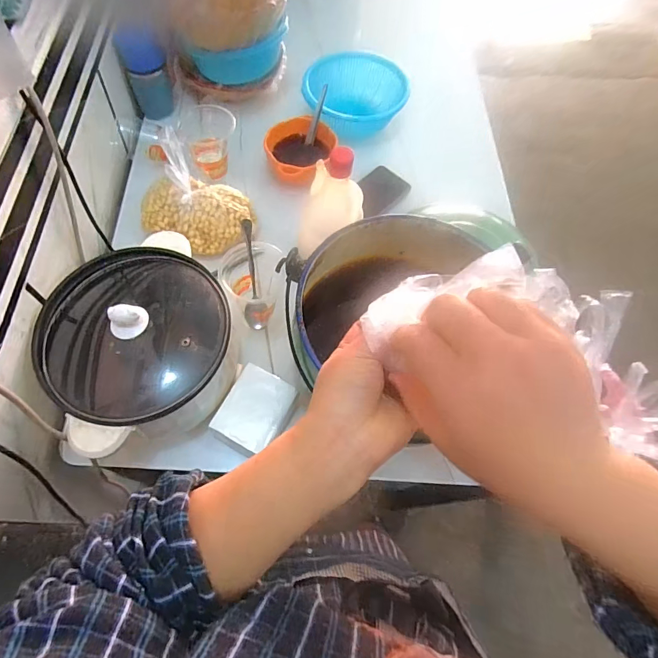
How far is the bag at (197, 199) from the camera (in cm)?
67.2
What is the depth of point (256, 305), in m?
0.578
